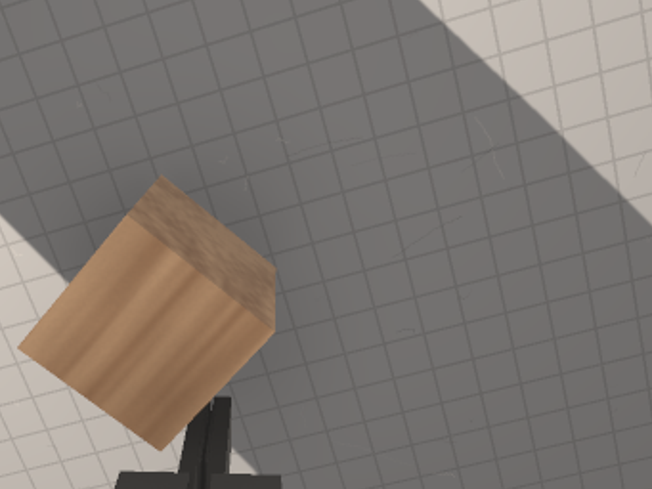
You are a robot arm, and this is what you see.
1. In three-dimensional space, how far apart are the cube at (159, 316) and the surface at (299, 382)?
Approximately 58 mm
2. Calculate the distance from the surface at (555, 170) to the surface at (46, 193).
Approximately 122 mm
3. From where this photo was taken, how far away is the cube at (159, 316)?
Approximately 120 mm
4. does the surface at (283, 302) exceed 400 mm in distance from the camera
No
5. Find the distance between the surface at (159, 0) and the camera.
Approximately 135 mm
6. the camera and the surface at (536, 327) more than 300 mm apart?
No
7. need distance the surface at (283, 302) to the surface at (6, 54)
Approximately 88 mm
